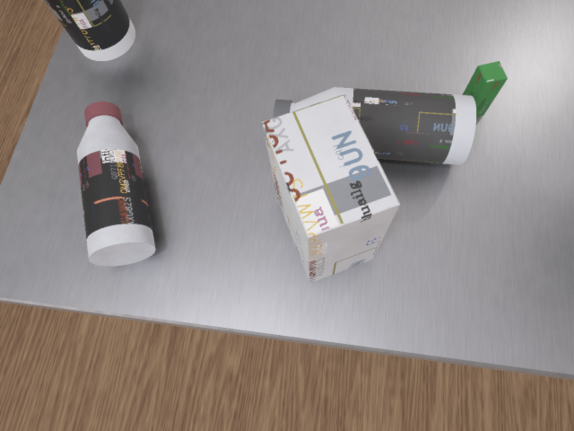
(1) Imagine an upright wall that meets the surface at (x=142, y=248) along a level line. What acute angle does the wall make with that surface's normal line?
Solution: About 90°.
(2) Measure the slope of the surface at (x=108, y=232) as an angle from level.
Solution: About 1°.
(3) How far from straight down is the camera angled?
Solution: About 21°.
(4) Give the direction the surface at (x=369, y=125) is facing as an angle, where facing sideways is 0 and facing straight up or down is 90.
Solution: About 55°.
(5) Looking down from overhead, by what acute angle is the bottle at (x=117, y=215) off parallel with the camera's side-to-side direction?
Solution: About 74°.
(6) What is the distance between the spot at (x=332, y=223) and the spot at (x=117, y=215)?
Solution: About 17.4 cm.
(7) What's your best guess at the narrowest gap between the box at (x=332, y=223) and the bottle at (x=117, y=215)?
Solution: About 10.3 cm.
